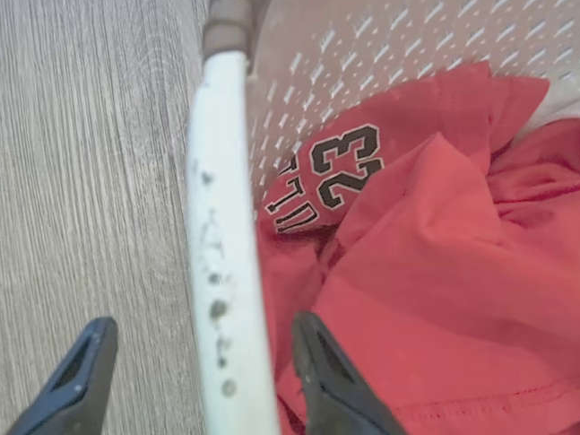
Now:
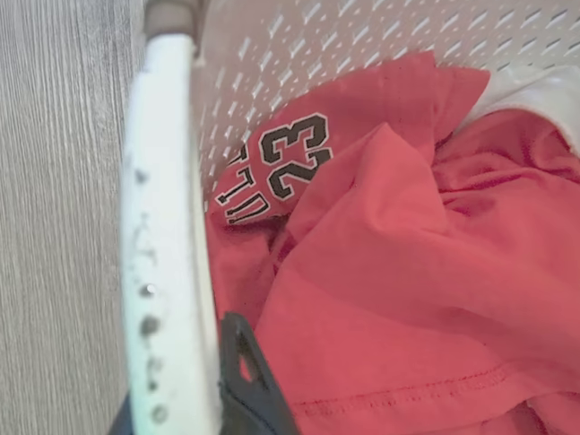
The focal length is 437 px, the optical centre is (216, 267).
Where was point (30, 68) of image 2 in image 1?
[58, 204]
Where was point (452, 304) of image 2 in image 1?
moved
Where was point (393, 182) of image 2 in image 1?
moved
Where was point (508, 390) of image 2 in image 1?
moved
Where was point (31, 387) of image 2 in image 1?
out of view
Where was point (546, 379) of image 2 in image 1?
moved
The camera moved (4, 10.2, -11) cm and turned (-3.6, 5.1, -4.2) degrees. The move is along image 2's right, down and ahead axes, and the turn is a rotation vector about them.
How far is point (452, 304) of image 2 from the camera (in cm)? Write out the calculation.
Match in image 1: it moved, so can't triangulate
Depth by eye ≈ 15.0 cm
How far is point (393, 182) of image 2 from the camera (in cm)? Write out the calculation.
Match in image 1: it moved, so can't triangulate
Depth by eye ≈ 15.0 cm
